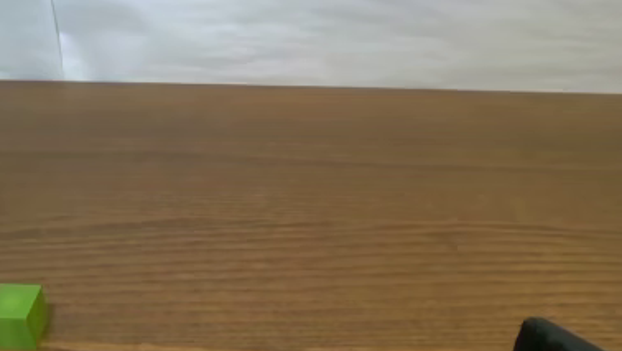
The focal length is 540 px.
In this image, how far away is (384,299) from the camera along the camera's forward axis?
36.0 centimetres

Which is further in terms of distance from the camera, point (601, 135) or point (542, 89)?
point (542, 89)

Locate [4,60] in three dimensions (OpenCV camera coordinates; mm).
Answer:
(-363, -137, 598)

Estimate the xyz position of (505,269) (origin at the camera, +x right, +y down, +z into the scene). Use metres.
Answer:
(0.135, 0.066, 0.397)

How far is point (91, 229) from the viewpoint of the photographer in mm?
390

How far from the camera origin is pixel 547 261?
0.410m

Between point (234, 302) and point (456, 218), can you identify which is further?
point (456, 218)

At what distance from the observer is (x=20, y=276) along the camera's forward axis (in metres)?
0.342

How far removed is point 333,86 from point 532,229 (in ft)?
0.979

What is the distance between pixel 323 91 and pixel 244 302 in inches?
13.85

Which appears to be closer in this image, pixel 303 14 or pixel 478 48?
pixel 303 14

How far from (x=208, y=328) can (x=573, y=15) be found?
538 mm

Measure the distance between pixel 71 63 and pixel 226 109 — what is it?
0.201 m

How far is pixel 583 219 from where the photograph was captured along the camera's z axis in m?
0.460

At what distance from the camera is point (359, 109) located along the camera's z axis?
60.8 centimetres

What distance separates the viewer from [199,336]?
316 mm

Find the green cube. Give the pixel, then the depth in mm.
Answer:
(15,315), 284 mm

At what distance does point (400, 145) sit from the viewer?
54.3 centimetres
